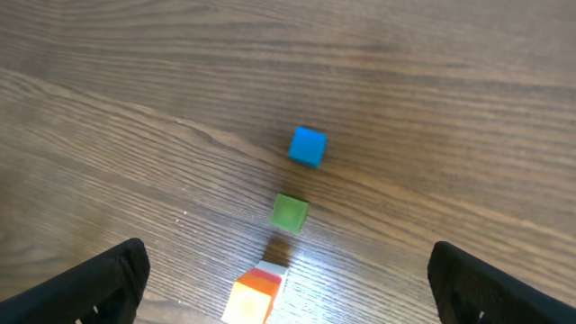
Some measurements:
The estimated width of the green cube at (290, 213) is three centimetres.
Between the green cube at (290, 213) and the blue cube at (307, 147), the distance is six centimetres.
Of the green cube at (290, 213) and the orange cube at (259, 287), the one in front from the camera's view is the orange cube.
